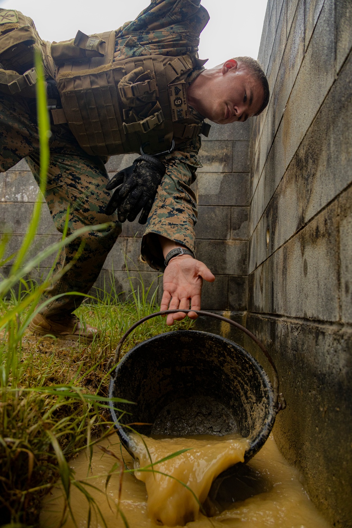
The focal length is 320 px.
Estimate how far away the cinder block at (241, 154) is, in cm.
319.3
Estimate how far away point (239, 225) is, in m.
3.107
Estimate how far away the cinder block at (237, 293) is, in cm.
301.8
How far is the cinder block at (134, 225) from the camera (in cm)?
322.7
